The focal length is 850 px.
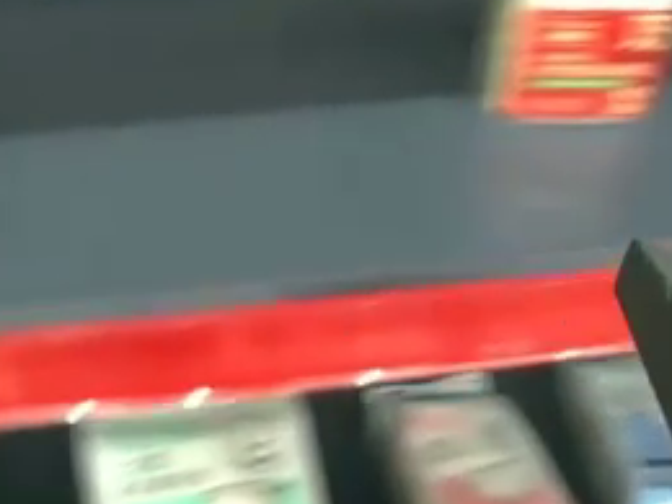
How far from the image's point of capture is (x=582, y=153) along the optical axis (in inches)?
16.65

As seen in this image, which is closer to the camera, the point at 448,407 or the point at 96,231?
the point at 96,231

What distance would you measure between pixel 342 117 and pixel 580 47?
12.0cm

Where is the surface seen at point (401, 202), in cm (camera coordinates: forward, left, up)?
(40.2, -2.9, 2.2)

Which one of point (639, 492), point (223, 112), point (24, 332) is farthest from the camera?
point (639, 492)

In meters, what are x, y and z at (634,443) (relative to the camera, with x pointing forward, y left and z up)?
(0.749, -0.251, -0.164)

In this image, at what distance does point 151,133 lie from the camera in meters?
0.451

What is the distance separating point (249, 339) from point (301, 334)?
0.022 metres

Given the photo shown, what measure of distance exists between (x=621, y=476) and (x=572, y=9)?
46.9 centimetres

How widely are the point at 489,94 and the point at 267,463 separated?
0.341 m

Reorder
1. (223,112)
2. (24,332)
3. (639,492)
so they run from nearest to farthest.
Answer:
(24,332)
(223,112)
(639,492)

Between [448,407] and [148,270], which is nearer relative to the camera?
[148,270]

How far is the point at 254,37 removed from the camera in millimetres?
540

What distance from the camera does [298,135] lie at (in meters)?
0.450

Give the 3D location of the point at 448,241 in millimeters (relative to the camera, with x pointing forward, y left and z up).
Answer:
(377, -47, 4)

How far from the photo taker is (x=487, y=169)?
1.368 feet

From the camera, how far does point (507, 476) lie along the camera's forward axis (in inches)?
28.43

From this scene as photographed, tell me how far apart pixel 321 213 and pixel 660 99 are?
194 mm

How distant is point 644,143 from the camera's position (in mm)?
431

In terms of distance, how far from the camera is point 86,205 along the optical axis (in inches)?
15.74

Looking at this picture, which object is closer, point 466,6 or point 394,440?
point 466,6

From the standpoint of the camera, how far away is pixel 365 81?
0.491 metres

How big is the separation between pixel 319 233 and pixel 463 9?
9.60 inches
